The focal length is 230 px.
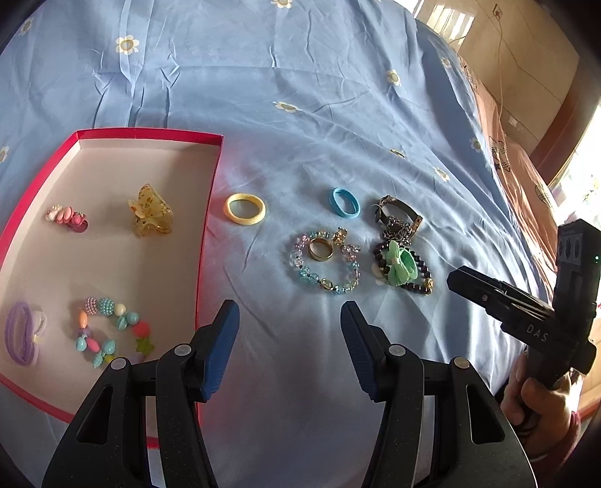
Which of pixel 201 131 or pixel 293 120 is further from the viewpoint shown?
pixel 293 120

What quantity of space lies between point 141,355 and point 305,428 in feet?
0.39

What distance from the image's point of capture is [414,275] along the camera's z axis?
0.21 metres

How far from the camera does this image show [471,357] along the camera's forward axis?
0.511ft

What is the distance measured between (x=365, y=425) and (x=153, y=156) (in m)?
0.33

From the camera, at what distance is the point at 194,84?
11.98 inches

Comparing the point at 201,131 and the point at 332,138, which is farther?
the point at 332,138

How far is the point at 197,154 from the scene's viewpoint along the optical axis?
240mm

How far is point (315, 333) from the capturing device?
0.520 ft

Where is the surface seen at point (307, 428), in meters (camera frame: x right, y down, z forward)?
(0.012, 0.119, 0.118)

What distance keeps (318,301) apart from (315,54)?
49.1cm

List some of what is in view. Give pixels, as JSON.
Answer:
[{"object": "blue hair tie", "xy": [344, 202]}, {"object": "red-rimmed box", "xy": [210, 195]}, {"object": "pink clip", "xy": [66, 217]}, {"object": "yellow hair tie", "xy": [245, 208]}, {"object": "gold ring", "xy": [320, 250]}, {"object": "crystal bracelet", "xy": [325, 268]}]

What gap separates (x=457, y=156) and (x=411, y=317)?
58.0 centimetres

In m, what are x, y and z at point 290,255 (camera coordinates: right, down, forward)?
(0.000, 0.007, 0.197)

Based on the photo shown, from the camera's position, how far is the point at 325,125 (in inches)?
12.98

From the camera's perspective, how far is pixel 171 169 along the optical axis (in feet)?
0.71

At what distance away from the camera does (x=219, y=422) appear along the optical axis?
11.0 centimetres
